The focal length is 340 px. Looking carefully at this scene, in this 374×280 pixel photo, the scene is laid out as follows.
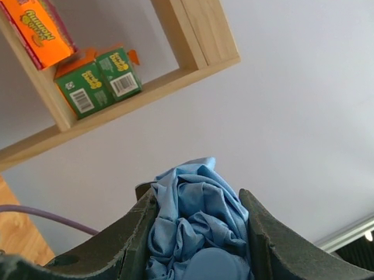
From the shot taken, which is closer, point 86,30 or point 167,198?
point 167,198

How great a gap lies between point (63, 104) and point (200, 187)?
0.44 metres

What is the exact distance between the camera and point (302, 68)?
2.545 feet

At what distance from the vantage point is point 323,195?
2.820ft

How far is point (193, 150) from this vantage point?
30.83 inches

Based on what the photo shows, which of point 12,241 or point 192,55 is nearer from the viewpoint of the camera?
point 192,55

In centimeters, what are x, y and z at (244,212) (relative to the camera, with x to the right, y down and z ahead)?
(2.0, 2.5, 11.4)

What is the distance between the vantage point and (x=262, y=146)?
0.81 m

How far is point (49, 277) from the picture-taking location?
41mm

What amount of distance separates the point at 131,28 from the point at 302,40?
379 mm

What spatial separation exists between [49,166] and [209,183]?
0.70m

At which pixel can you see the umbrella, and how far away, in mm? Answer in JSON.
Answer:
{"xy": [197, 220], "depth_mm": 109}

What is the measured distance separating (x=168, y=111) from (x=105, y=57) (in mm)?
260

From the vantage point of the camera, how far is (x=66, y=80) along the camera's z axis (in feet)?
1.70

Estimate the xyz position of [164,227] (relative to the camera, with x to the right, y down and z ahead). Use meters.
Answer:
(-0.007, 0.028, 0.107)

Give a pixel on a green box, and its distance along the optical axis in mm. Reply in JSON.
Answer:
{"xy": [100, 81], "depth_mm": 527}

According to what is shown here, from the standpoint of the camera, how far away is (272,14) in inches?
29.09

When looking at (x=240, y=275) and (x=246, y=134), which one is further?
(x=246, y=134)

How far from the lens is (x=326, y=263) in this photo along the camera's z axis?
0.228 ft
